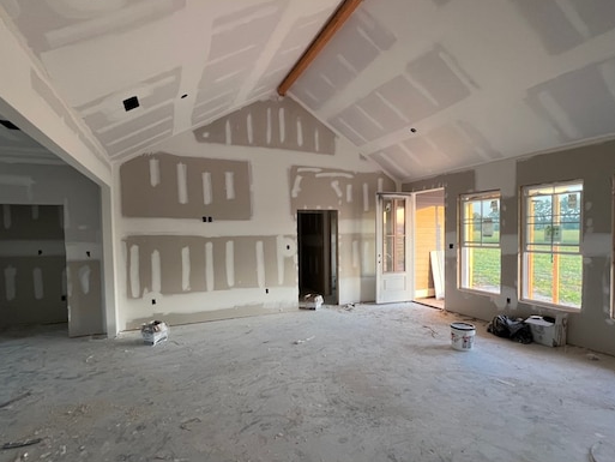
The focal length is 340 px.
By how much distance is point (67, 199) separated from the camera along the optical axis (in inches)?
196

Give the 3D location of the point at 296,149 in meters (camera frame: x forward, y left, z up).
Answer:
(6.53, 0.22, 1.53)

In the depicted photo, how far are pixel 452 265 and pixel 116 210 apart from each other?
5777 millimetres

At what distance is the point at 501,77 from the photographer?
13.2 ft

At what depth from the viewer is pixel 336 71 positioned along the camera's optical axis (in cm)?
529

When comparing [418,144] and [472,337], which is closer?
[472,337]

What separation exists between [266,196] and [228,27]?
3.32m

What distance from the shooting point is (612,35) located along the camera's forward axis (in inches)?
124

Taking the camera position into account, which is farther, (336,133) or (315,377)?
(336,133)

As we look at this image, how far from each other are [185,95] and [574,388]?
5.14 meters

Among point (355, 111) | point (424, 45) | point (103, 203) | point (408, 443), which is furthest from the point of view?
point (355, 111)

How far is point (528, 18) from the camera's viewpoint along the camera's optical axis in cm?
331

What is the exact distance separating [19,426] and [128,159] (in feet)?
12.5

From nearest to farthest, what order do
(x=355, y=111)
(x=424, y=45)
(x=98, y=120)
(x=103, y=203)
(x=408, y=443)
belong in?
1. (x=408, y=443)
2. (x=98, y=120)
3. (x=424, y=45)
4. (x=103, y=203)
5. (x=355, y=111)

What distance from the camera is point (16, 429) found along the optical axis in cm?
257

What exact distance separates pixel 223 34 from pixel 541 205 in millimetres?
4760

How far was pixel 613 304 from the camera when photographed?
4.16 m

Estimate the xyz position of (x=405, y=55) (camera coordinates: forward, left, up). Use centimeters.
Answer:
(438, -121, 216)

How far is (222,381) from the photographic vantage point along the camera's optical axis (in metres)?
3.45

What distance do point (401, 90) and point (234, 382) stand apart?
4363 mm

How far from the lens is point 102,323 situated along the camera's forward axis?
5082 millimetres

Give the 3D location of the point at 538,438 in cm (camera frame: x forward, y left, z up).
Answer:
(248, -166, -150)
